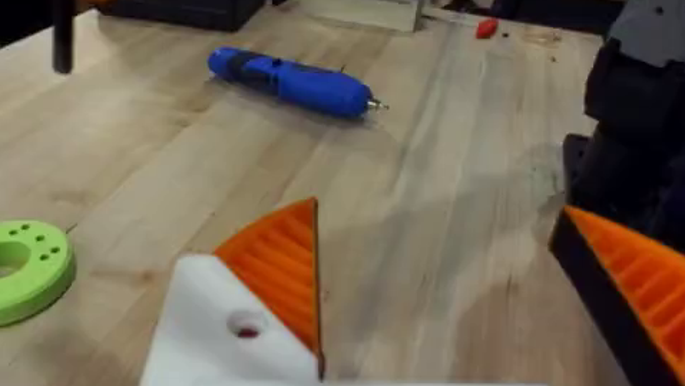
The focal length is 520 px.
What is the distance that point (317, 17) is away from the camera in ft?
2.808

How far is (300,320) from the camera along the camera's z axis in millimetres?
137

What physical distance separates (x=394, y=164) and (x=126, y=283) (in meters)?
0.278

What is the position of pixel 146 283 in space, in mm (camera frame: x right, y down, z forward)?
(-142, 65, 370)

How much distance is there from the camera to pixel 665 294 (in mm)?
170

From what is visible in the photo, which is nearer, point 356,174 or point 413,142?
point 356,174

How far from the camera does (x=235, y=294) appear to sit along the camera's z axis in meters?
0.137

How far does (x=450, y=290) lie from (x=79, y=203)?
313mm

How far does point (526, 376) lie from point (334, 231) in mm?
178

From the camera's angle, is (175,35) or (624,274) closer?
(624,274)

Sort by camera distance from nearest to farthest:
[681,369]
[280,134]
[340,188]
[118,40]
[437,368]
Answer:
[681,369] → [437,368] → [340,188] → [280,134] → [118,40]

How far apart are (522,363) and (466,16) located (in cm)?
72.4

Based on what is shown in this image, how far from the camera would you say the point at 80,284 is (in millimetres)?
362

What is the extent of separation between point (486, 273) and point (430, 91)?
1.054 feet

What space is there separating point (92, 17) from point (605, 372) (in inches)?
31.22

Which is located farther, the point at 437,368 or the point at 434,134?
the point at 434,134

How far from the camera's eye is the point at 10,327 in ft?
1.074

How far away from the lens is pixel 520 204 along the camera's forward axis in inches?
19.35

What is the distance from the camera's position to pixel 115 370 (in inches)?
12.26

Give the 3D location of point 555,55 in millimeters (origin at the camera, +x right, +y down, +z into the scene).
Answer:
(322, -209, 815)

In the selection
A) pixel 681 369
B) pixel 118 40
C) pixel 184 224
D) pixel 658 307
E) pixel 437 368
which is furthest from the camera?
pixel 118 40

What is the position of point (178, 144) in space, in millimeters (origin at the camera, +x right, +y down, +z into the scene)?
(-166, -49, 520)

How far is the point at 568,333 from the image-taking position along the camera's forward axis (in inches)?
14.69
